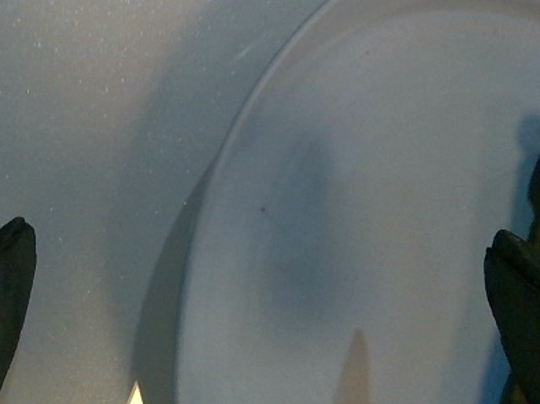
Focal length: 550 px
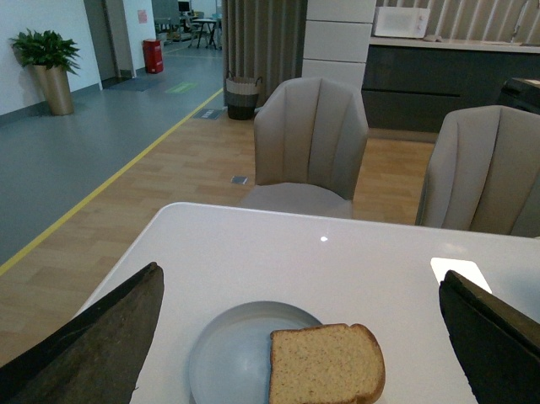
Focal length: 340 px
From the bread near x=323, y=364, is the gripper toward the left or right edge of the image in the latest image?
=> Left
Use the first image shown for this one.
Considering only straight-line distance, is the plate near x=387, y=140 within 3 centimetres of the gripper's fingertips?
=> No
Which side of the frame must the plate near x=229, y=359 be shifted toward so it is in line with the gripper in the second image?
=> Right
